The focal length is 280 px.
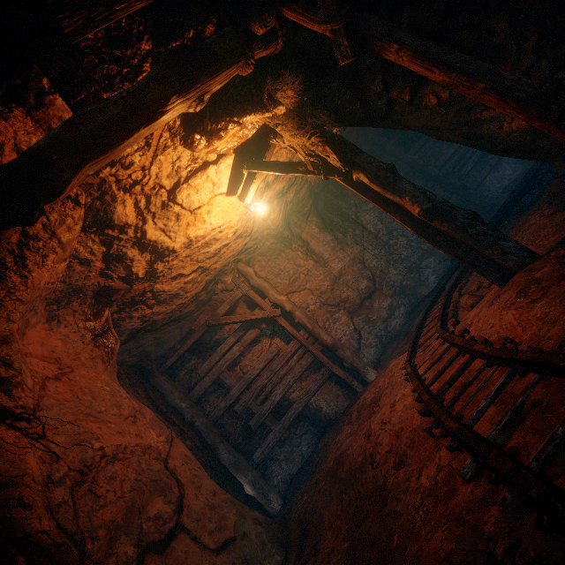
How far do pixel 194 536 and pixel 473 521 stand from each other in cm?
333

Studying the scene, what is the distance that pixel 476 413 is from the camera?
7.33 ft

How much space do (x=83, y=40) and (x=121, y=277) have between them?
3.14 metres

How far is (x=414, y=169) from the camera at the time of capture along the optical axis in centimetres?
995

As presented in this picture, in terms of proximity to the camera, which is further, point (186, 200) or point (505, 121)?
point (186, 200)

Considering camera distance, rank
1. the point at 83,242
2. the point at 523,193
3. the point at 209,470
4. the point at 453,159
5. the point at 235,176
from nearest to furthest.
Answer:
the point at 83,242
the point at 235,176
the point at 209,470
the point at 523,193
the point at 453,159

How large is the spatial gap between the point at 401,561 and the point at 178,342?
7031 millimetres

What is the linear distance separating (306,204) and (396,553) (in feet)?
24.2

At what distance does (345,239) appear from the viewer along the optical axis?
8984 millimetres

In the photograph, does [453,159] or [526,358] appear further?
[453,159]

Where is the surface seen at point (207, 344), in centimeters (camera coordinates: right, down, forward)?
(-211, 174, 790)

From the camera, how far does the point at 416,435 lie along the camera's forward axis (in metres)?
3.08

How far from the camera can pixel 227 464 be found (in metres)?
6.05

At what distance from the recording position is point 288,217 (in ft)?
26.8

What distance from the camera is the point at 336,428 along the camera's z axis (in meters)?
6.02

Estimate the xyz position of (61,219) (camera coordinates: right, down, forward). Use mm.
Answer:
(-2523, -720, 3223)

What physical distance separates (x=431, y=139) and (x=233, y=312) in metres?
9.23

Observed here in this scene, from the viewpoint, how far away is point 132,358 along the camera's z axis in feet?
21.9

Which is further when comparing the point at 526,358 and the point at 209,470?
the point at 209,470

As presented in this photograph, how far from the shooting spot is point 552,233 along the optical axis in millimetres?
3744

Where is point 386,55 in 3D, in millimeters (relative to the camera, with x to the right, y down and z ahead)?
(904, -1982, 2463)

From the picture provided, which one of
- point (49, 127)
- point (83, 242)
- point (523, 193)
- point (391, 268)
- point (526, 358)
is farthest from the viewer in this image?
point (391, 268)

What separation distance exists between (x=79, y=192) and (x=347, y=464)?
187 inches
